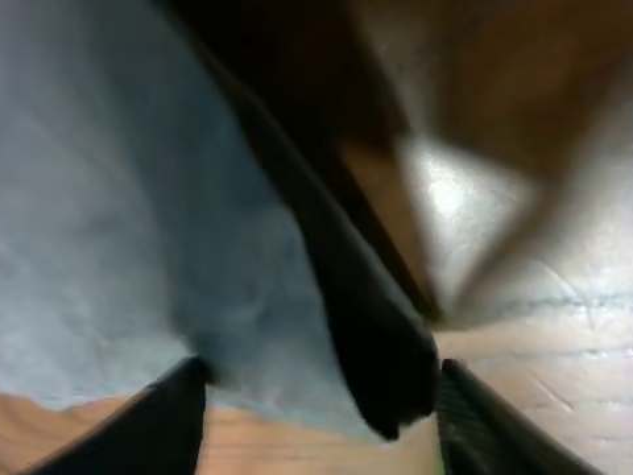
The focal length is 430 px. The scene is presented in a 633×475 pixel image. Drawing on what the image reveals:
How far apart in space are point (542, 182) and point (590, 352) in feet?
0.148

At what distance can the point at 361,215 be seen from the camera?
0.091 meters

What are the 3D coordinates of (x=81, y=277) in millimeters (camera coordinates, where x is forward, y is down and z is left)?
(123, 12, 68)

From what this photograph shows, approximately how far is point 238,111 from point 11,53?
0.050 meters

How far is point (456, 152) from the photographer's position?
2.94 inches

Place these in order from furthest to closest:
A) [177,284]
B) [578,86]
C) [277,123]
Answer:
[177,284] > [277,123] > [578,86]

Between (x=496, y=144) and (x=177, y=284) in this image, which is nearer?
(x=496, y=144)

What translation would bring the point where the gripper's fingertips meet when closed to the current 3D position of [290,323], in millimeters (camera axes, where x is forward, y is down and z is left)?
(3, -15, 7)

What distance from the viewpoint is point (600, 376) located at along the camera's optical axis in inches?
3.76

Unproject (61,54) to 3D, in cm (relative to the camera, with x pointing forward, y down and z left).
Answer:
(8.2, -3.5, 4.9)

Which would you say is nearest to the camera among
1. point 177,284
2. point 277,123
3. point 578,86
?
point 578,86

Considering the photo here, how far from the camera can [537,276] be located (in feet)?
0.278

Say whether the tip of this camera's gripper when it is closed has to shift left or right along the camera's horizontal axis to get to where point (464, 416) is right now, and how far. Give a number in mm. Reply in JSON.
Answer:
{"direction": "right", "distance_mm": 26}

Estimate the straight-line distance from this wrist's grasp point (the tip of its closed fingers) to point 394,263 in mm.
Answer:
33

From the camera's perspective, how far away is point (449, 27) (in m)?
0.063

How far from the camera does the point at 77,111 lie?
8.9 centimetres

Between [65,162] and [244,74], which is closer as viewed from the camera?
[244,74]

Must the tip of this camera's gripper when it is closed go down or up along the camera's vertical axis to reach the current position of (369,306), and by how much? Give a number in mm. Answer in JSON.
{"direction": "up", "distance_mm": 20}

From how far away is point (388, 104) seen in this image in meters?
0.074

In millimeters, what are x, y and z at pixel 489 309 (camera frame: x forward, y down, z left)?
(95, 16, -39)

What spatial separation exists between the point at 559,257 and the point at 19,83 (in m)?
0.115

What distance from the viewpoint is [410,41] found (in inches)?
2.60

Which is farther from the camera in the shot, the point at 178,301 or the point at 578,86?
the point at 178,301

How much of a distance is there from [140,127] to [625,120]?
3.34 inches

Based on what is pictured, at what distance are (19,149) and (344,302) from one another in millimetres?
85

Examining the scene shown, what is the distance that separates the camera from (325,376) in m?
0.100

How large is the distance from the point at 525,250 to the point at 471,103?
0.032 m
